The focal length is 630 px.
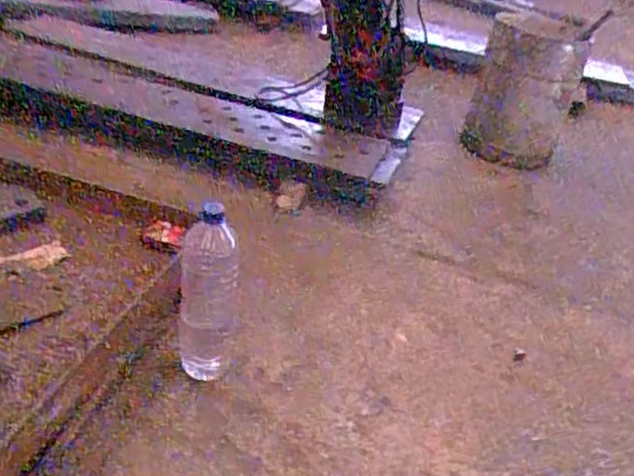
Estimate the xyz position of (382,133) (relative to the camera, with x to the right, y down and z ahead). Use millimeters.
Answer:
(165, -264, 1611)

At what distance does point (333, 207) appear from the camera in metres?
1.504

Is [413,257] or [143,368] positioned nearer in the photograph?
[143,368]

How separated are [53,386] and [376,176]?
87.9 cm

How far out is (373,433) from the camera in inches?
39.53

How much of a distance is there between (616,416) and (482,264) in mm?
475

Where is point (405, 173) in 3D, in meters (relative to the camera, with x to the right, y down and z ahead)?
(0.239, -0.175, 1.714)

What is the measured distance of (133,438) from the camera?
0.913 meters

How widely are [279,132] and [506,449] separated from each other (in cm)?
92.1

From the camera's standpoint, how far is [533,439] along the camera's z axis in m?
1.041

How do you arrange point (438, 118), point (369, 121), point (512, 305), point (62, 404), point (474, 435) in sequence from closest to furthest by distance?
point (62, 404) → point (474, 435) → point (512, 305) → point (369, 121) → point (438, 118)

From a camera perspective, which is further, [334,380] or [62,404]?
[334,380]

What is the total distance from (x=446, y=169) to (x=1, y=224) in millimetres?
1181

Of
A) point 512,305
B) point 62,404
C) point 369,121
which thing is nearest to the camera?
point 62,404

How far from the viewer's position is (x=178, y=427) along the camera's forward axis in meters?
0.956

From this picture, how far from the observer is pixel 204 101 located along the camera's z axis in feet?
5.131

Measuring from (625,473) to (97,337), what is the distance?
859mm

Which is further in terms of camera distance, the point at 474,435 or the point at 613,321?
the point at 613,321

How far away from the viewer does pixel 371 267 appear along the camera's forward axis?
4.674 feet

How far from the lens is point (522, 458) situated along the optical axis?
3.299 ft

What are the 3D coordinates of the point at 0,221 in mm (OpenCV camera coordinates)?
(-539, -28, 1078)

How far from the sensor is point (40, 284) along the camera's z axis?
1041mm

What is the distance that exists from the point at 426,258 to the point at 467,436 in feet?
1.648
